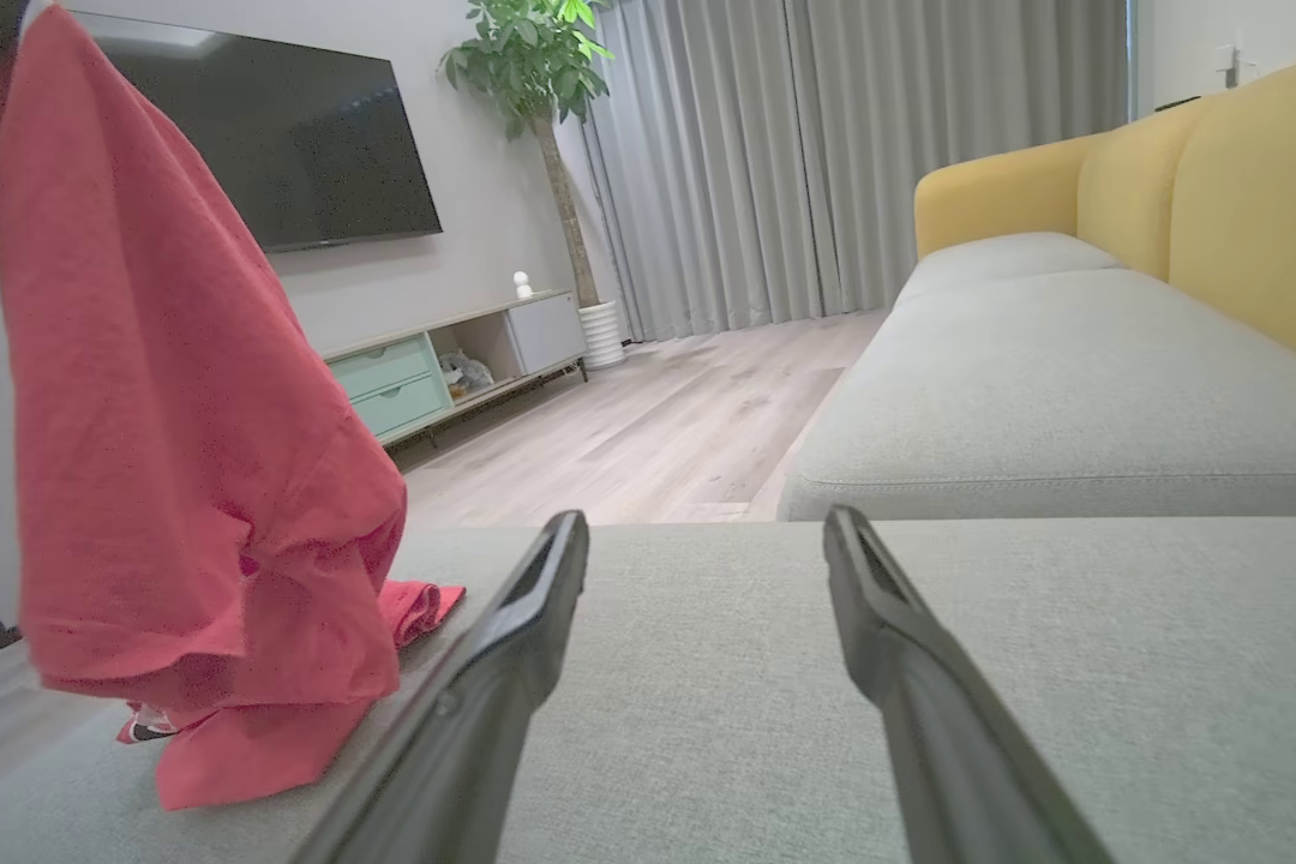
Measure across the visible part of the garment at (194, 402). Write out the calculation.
True size ≈ 31.6 cm
Endpoints: (162, 114), (239, 799)
Size in pixels = √((239 - 162)² + (799 - 114)²) = 689 px
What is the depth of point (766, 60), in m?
3.189
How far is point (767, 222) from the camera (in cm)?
352.8
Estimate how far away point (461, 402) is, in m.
2.477
